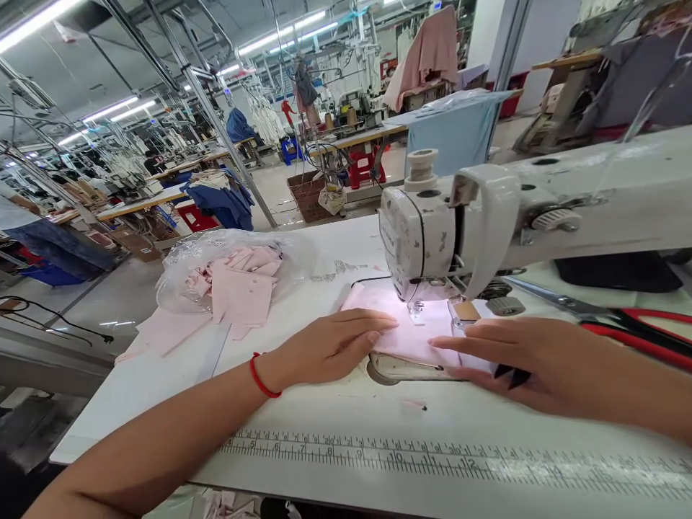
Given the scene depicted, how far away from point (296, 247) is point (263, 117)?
4207 mm

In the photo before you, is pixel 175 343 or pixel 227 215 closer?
pixel 175 343

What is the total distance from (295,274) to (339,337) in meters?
0.202

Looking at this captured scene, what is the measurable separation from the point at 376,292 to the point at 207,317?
10.90 inches

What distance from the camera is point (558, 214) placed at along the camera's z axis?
5.43 inches

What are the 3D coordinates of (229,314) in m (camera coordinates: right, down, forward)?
(-0.192, 0.121, 0.339)

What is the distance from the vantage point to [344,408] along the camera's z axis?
231mm

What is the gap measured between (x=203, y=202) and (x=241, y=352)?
5.343 feet

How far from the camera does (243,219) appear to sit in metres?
1.666

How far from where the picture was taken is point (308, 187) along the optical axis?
1821mm

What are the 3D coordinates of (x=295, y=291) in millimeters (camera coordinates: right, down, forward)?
(-86, 72, 372)

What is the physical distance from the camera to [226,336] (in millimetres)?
310

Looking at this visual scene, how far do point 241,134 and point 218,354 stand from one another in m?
4.883

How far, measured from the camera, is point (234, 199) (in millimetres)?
1509

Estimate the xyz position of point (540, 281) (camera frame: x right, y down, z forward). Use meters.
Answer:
(0.222, 0.034, 0.347)

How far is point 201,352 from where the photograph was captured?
289 millimetres

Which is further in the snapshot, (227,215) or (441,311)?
(227,215)

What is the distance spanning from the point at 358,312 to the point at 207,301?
270 millimetres

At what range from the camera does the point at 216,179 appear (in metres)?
1.422

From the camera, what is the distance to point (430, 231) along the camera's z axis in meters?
0.157
